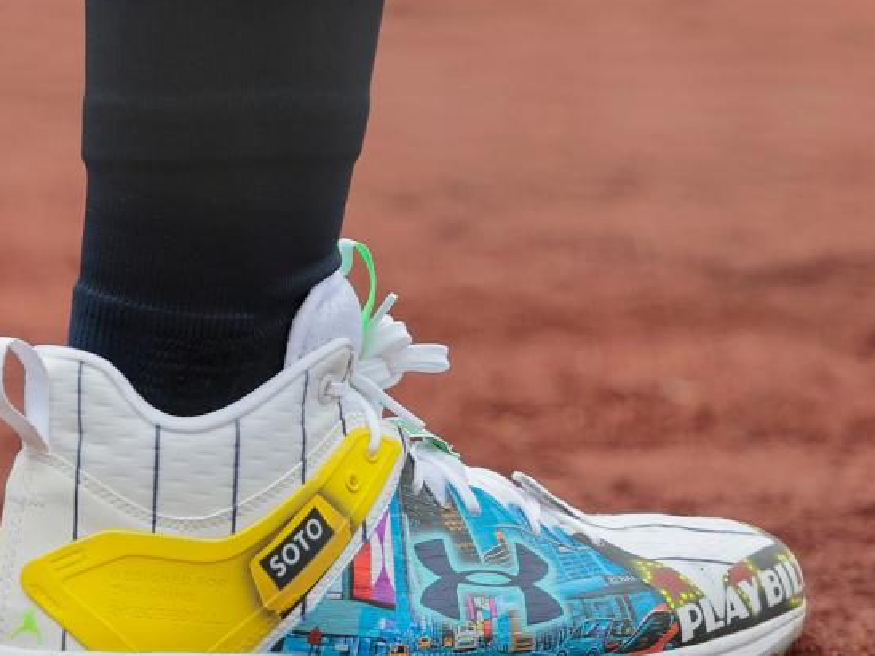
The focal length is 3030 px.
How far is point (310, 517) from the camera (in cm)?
107.1
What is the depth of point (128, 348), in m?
1.06
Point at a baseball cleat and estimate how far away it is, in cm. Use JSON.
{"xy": [323, 569], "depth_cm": 107.3}
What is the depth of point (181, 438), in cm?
105.0
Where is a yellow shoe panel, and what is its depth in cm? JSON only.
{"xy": [211, 570], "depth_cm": 105.8}
